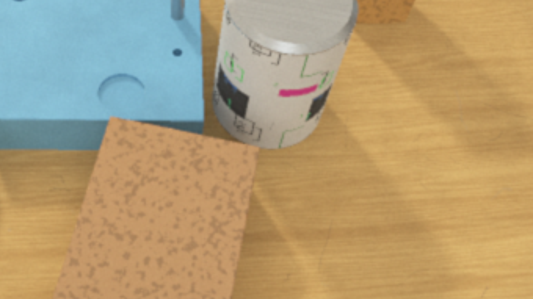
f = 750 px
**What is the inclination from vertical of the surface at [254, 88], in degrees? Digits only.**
0

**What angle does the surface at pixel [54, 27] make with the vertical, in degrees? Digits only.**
90

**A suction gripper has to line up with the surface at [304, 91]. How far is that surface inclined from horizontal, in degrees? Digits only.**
90

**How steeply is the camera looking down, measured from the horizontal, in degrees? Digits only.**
59

